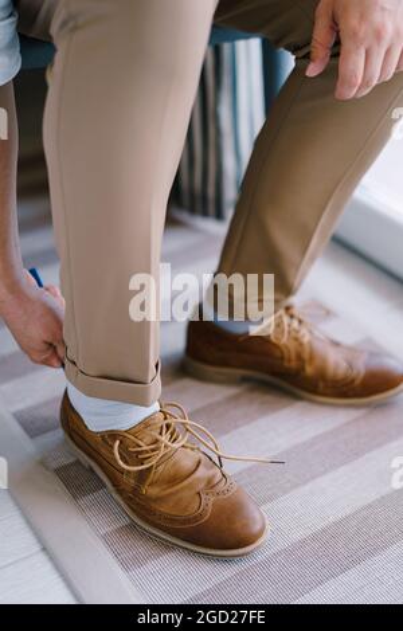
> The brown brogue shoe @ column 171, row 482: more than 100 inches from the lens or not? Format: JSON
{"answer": false}
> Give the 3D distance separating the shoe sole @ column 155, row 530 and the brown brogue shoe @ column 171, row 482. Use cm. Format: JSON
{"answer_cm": 5.6}
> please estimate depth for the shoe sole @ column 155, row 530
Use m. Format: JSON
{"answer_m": 1.375}
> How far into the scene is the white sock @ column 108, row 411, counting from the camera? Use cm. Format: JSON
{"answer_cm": 138.7}
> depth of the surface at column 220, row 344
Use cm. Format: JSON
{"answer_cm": 159.7}
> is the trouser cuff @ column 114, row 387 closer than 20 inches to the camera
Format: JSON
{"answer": false}
